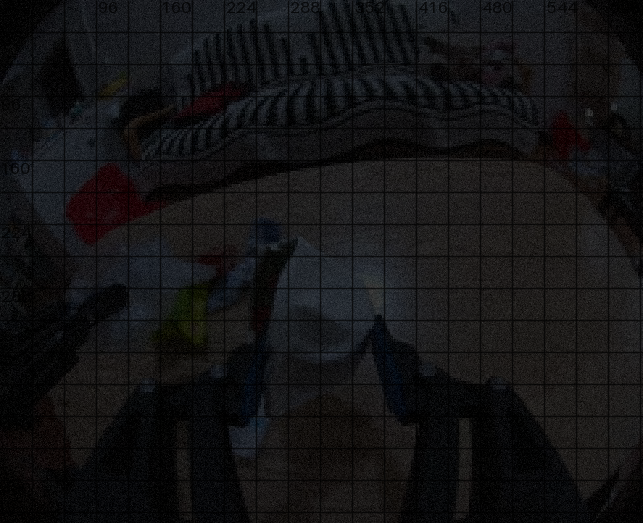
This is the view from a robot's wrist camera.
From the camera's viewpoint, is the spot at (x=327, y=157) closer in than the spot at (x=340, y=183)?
no

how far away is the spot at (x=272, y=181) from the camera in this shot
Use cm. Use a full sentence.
From where the picture was taken, the spot at (x=272, y=181) is about 39.8 centimeters away.

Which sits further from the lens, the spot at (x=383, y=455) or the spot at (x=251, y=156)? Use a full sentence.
Of the spot at (x=251, y=156) and the spot at (x=383, y=455), the one with the larger depth is the spot at (x=251, y=156).

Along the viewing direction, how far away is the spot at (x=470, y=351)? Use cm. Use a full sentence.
Seen from the camera, the spot at (x=470, y=351) lies at a depth of 17.3 centimeters.

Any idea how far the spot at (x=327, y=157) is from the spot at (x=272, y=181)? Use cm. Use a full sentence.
Between the spot at (x=327, y=157) and the spot at (x=272, y=181), the distance is 40.4 centimeters.

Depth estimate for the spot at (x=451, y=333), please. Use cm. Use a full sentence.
The z-distance from the camera to the spot at (x=451, y=333) is 18.7 centimeters.

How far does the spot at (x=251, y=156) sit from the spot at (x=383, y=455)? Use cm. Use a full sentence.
The straight-line distance between the spot at (x=383, y=455) and the spot at (x=251, y=156) is 82.0 centimeters.

